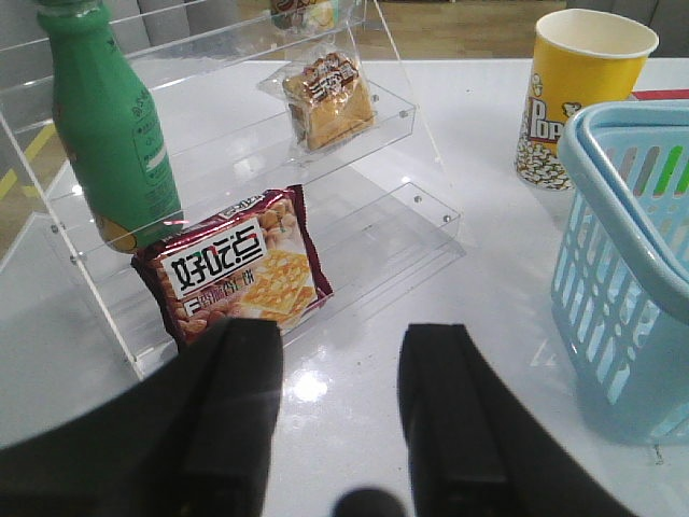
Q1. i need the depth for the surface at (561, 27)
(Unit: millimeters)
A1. 581 millimeters.

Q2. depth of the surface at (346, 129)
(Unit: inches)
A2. 20.0 inches.

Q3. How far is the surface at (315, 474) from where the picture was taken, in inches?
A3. 15.4 inches.

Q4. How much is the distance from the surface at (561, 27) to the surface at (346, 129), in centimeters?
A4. 27.6 centimeters.

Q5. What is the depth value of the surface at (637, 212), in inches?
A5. 12.8 inches.

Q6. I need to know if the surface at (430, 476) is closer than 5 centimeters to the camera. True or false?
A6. False.

